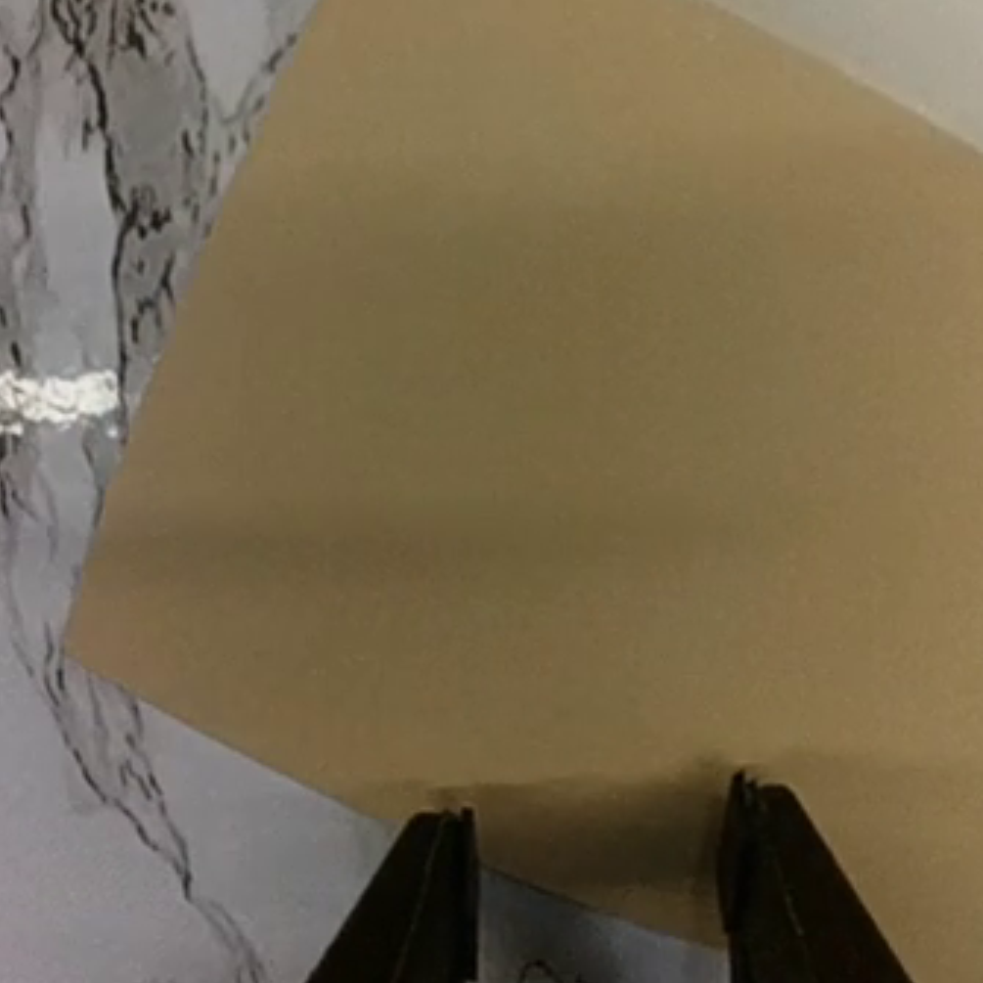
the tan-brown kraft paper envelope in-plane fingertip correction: 0.2in right, 1.5in up
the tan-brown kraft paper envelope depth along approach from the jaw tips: 0.9in
